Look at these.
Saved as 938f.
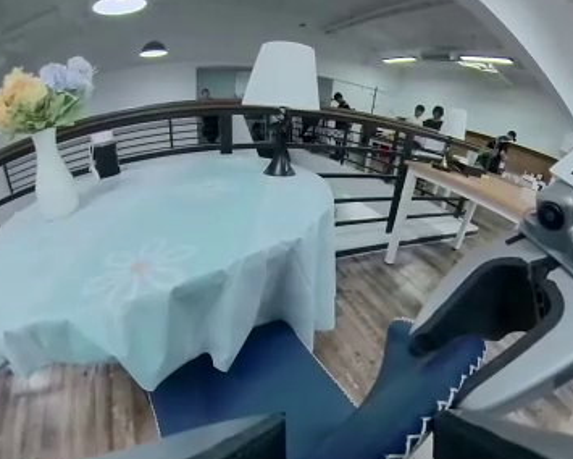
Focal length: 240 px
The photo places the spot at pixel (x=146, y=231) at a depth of four hundred twenty millimetres.
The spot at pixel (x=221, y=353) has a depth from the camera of three hundred seventy-five millimetres.
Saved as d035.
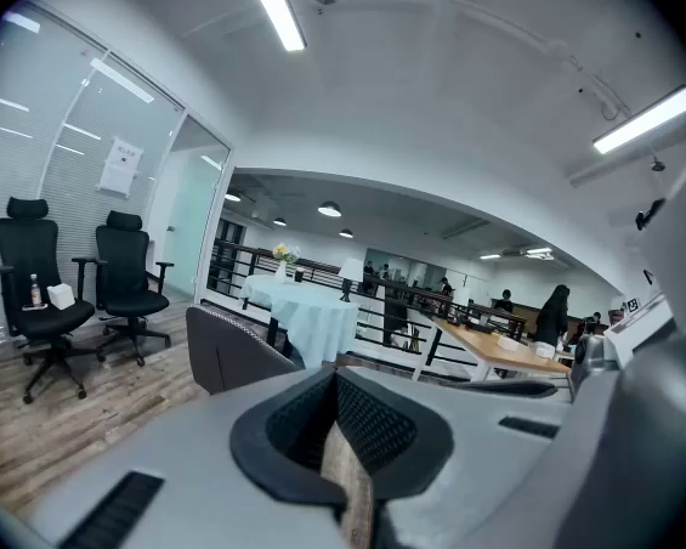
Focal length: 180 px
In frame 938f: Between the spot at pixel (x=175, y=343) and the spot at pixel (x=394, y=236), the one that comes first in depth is the spot at pixel (x=175, y=343).
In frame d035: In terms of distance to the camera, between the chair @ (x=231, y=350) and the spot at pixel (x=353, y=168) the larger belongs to the spot at pixel (x=353, y=168).
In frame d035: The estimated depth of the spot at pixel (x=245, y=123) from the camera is two thousand one hundred thirty-six millimetres.
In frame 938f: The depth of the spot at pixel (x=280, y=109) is seven hundred twenty-four millimetres.
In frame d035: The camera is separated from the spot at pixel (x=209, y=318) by four hundred fifty millimetres.
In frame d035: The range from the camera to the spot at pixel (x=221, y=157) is two thousand one hundred twenty-five millimetres.
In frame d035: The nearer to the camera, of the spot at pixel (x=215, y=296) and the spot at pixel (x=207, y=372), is the spot at pixel (x=207, y=372).
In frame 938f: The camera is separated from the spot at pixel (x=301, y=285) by four hundred sixty-eight millimetres.
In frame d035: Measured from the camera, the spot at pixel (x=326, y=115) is two thousand one hundred eighty-eight millimetres away.
